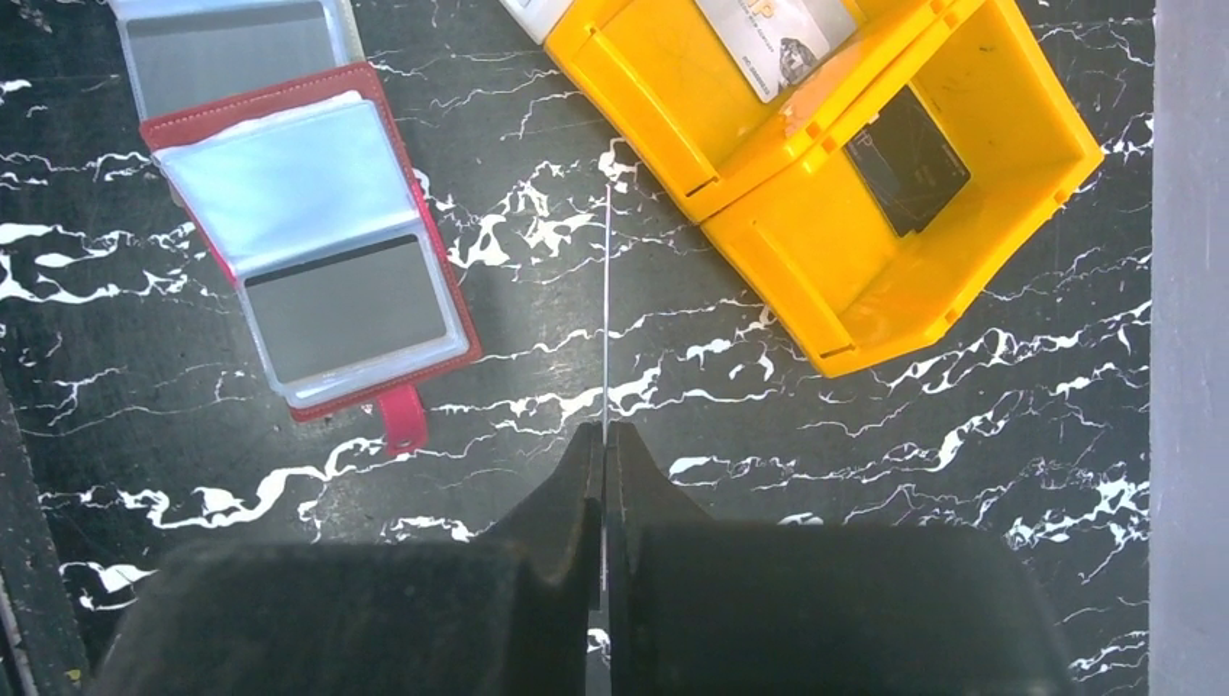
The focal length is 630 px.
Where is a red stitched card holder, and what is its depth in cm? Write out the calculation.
Position in the image: (283, 160)
Edge pixels: (254, 91), (395, 451)
Apparent size = √((395 − 254)² + (451 − 91)²) = 387 px
Real size ≈ 18.6 cm
Depth = focal length × real size ÷ apparent size = 630 × 18.6 ÷ 387 = 30.3 cm
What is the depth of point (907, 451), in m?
0.422
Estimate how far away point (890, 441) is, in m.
0.418
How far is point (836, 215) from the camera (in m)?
0.383
